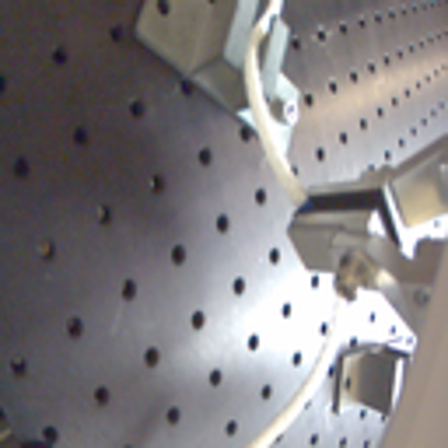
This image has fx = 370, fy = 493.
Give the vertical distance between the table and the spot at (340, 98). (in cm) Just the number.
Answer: 0.0
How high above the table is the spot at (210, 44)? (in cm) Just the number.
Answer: 1.6
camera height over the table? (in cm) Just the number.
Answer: 13.7
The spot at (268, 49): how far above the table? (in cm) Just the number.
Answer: 2.8
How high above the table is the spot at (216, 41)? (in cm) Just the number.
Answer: 2.0
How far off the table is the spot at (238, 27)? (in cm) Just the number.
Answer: 2.8
